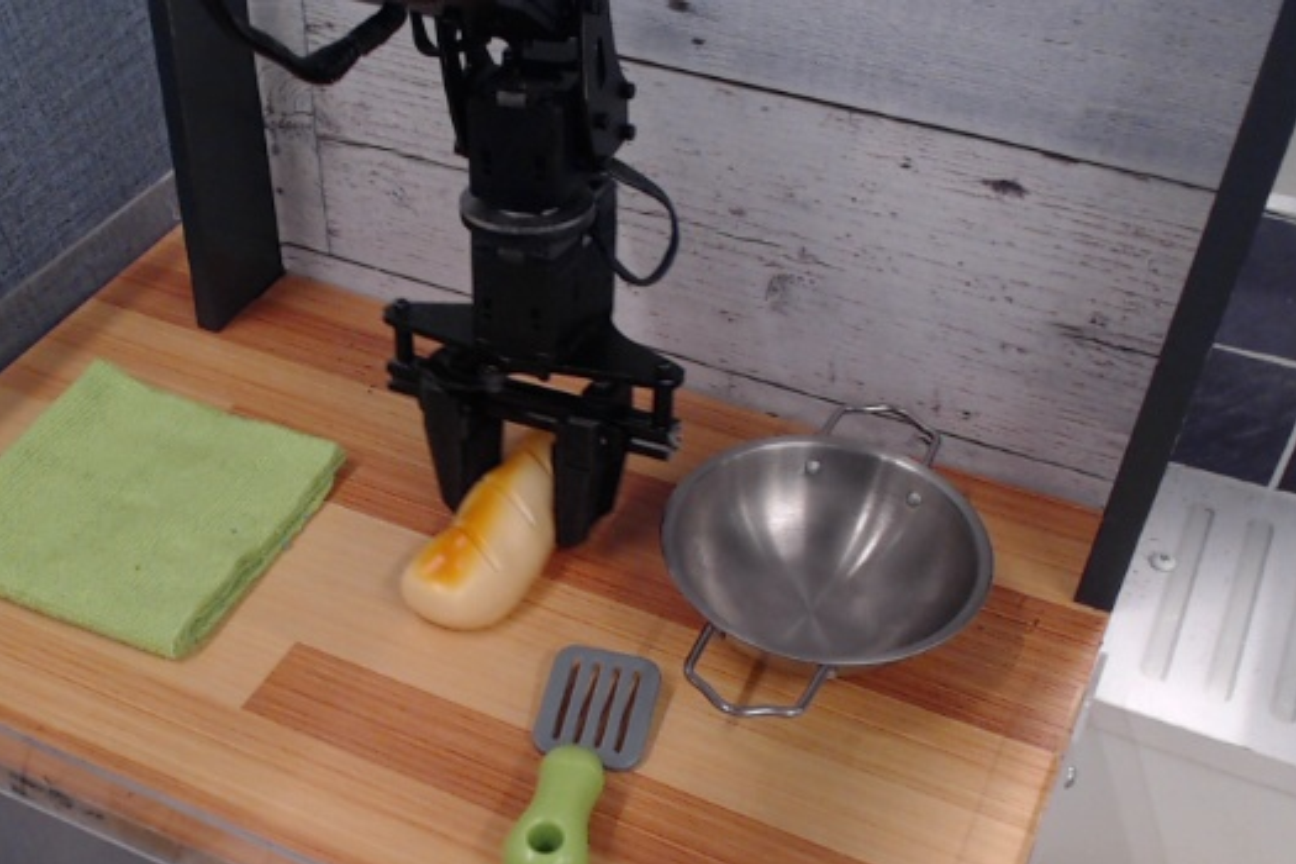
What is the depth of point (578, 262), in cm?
45.3
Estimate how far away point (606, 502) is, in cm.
49.9
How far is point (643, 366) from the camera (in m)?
0.453
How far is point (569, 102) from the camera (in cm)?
41.6
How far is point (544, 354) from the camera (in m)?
0.454
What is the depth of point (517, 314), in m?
0.451
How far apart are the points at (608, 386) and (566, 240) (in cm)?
4.8
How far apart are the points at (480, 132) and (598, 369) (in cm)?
7.7
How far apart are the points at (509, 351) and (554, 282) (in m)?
0.029
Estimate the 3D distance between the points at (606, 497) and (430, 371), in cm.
7.1
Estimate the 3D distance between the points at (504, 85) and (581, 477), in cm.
11.9
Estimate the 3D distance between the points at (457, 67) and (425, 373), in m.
0.098
